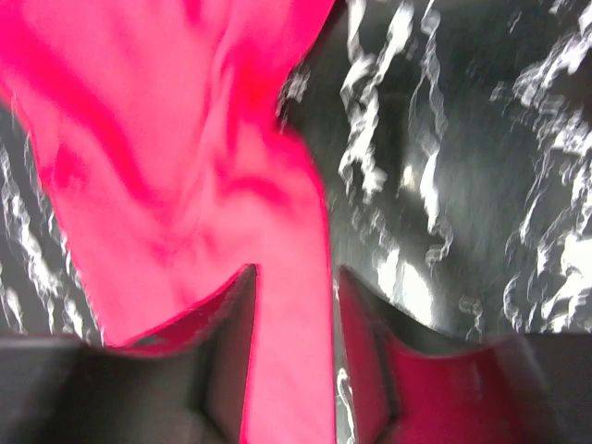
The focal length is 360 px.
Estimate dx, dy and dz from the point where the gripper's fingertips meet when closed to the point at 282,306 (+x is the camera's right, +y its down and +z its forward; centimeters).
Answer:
(-1.2, 4.5, 13.8)

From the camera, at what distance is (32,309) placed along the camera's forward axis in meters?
0.36

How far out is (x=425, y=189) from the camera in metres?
0.24

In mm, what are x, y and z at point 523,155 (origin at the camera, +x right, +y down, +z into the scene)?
(140, -44, 224)

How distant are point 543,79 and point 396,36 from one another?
90mm

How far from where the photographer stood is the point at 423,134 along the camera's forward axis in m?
0.23

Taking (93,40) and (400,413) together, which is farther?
(93,40)

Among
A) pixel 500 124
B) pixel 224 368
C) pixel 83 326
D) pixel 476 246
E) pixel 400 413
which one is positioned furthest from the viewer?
pixel 83 326

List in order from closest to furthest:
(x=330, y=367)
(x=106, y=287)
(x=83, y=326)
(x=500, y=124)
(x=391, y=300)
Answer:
(x=500, y=124), (x=391, y=300), (x=330, y=367), (x=106, y=287), (x=83, y=326)

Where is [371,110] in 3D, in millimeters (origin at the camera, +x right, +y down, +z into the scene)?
(47, -75, 236)

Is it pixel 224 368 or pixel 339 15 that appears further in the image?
pixel 339 15

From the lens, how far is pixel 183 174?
0.882 ft

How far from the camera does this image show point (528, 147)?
222mm

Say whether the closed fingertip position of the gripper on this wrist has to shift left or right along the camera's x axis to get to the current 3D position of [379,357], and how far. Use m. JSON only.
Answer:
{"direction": "right", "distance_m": 0.017}

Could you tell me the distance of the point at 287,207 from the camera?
26.1 cm

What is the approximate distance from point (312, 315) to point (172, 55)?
0.21 m

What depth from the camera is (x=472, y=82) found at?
219 mm

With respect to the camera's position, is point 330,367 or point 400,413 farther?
point 330,367

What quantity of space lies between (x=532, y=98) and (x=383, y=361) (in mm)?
218

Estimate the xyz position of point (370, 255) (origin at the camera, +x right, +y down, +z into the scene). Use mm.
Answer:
(52, 22, 265)

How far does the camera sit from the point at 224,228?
276 mm

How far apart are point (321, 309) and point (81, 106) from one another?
240mm

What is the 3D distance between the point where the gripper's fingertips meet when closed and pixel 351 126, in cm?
13.1

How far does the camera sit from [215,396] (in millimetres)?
74

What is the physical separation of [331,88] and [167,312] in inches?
8.88

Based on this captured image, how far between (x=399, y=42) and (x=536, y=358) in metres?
0.23

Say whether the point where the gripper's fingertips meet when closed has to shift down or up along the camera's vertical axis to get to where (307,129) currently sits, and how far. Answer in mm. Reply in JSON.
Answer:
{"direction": "up", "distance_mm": 85}
